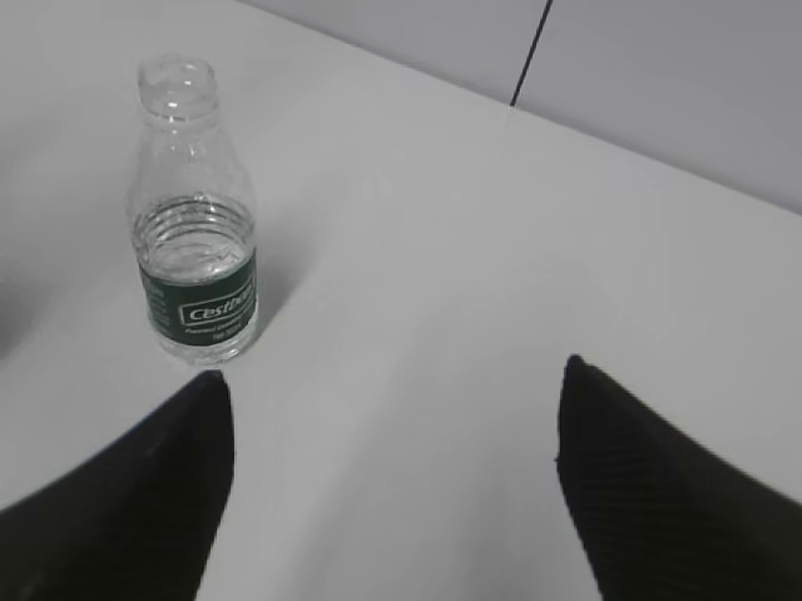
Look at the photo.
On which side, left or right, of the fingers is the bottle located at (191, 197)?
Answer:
left
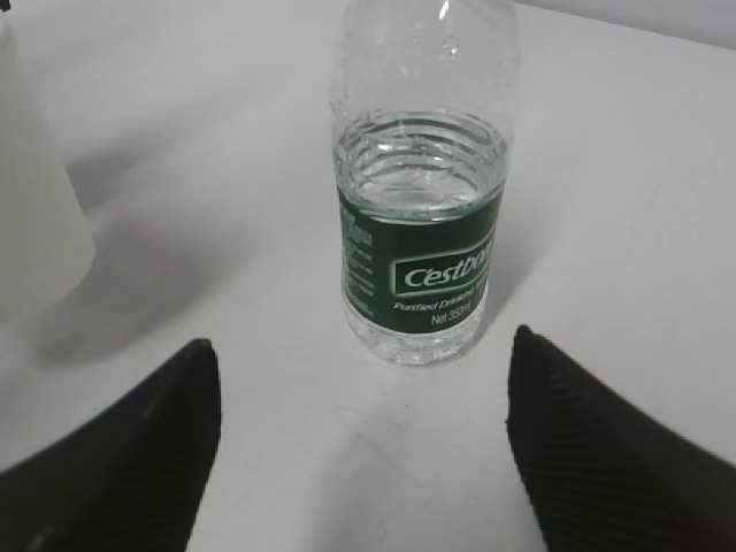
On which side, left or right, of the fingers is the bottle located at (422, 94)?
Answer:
right
